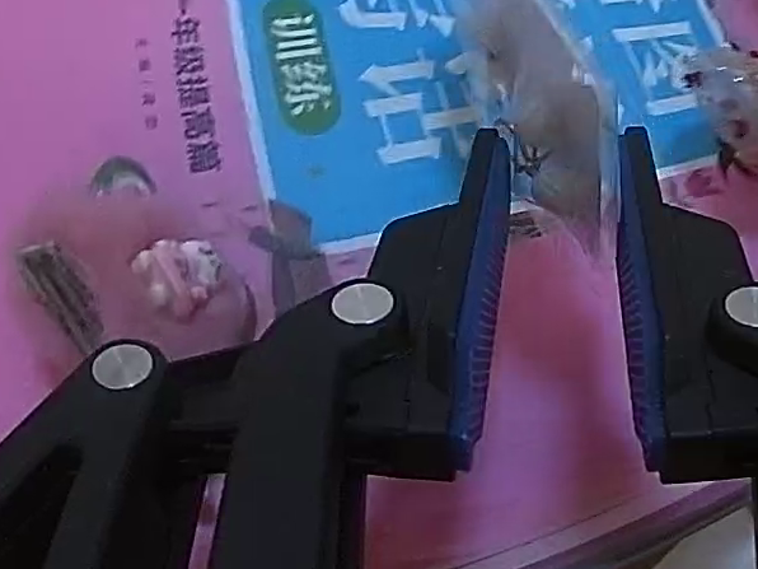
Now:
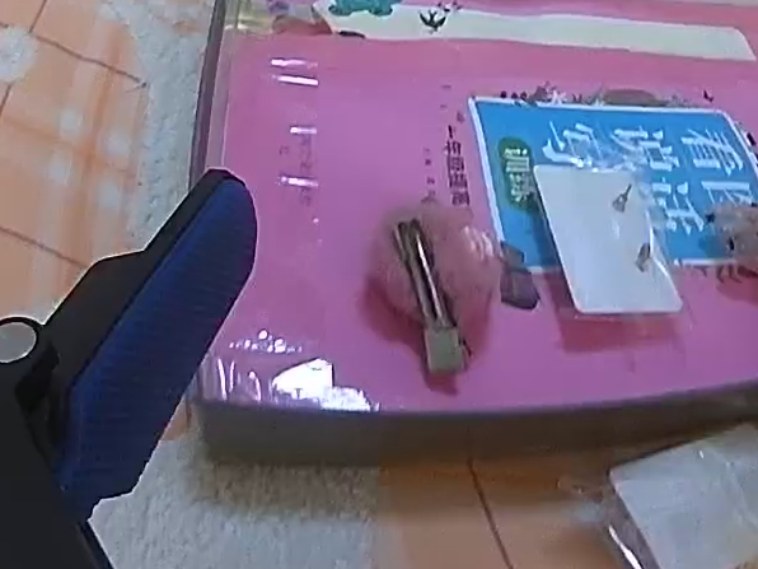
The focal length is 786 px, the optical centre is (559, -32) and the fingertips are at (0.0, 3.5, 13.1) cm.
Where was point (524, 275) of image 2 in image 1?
[313, 262]
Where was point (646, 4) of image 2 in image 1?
out of view
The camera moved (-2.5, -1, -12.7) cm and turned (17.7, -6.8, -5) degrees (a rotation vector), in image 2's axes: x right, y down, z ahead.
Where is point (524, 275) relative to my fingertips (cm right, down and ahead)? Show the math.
Match in image 1: (313, 262)
Lens distortion: noticeable, but triangulation still works here
Without the rotation = (313, 262) rotated by (-17.7, 6.8, 5) degrees = (339, 545)
Parallax in y = 545 − 275 = 270 px
Pixels from centre = 545 − (-32) = 577 px
Depth = (focal length × move down − pixels from centre × move ahead) ÷ parallax = (786 × (-1) − 577 × (-12.7)) ÷ 270 = (-786 − (-7327.9)) ÷ 270 = 6541.9 ÷ 270 = 24.2 cm
Right of the camera ≈ -1.2 cm
Down from the camera ≈ 10.0 cm
From the fingertips = (right, down, depth) − fingertips = (-1.2, 10.0, 24.2) − (0.0, 3.5, 13.1) = (-1.2, 6.5, 11.1) cm
Would the fingertips close on that exact spot? no
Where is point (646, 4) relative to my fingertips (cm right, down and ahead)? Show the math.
Match in image 1: out of view, so can't triangulate
Depth ≈ 39.4 cm
Right of the camera = (x − centre x) × depth ÷ focal length = (646 − 559) × 39.4 ÷ 786 = 4.4 cm
Down from the camera = (y − centre y) × depth ÷ focal length = (4 − (-32)) × 39.4 ÷ 786 = 1.8 cm
From the fingertips = (right, down, depth) − fingertips = (4.4, 1.8, 39.4) − (0.0, 3.5, 13.1) = (4.4, -1.7, 26.3) cm
Would the fingertips close on that exact spot? no
